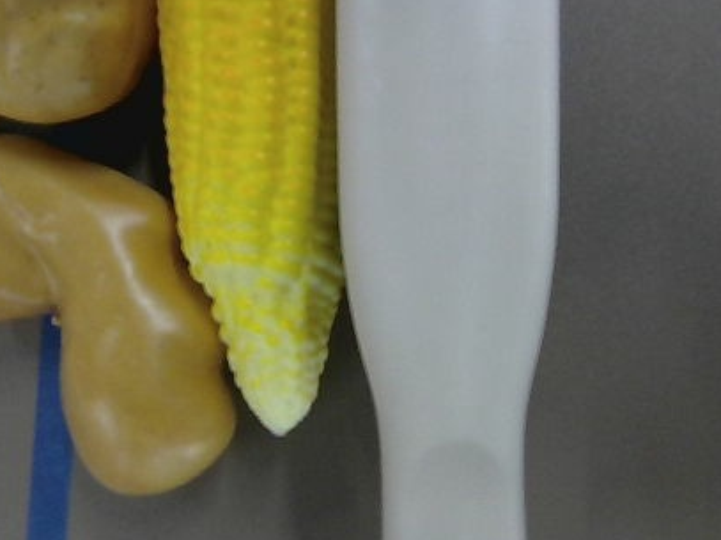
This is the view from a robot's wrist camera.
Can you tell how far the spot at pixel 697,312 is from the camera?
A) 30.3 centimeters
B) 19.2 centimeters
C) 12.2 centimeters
B

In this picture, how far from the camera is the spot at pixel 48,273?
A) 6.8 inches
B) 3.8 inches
A

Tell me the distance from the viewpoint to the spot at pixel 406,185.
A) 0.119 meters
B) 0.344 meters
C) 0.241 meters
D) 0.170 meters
A

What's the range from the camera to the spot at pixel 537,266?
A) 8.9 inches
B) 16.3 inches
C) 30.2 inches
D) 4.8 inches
D

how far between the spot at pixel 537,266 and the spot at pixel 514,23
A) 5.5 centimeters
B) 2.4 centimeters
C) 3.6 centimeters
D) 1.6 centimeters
C

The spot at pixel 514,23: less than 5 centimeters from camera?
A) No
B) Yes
A

